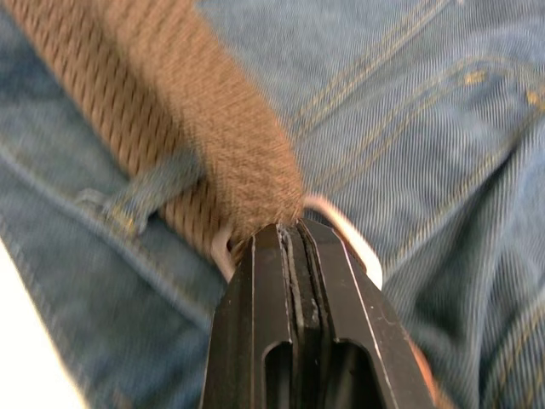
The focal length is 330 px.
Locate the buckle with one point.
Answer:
(341, 234)

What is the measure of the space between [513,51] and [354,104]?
0.077 m

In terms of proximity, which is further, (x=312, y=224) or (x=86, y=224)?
(x=86, y=224)

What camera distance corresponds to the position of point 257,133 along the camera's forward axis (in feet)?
0.351

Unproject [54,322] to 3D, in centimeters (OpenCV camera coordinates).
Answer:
(-8.1, 4.6, 12.2)

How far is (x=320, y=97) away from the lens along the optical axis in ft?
0.513

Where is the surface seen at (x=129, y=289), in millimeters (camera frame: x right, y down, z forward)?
(-52, 34, 122)

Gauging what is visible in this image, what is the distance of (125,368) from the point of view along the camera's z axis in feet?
0.370

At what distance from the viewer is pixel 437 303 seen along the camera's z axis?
113mm

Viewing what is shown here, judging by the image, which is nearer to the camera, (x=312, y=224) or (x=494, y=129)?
(x=312, y=224)

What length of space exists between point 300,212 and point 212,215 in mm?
30

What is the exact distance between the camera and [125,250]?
0.123 metres

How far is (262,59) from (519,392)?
165mm

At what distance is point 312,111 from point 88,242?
110mm

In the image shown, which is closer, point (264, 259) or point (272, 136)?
point (264, 259)

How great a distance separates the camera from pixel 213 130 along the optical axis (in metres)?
0.102

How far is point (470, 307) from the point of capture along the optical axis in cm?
10.9

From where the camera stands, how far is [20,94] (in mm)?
146
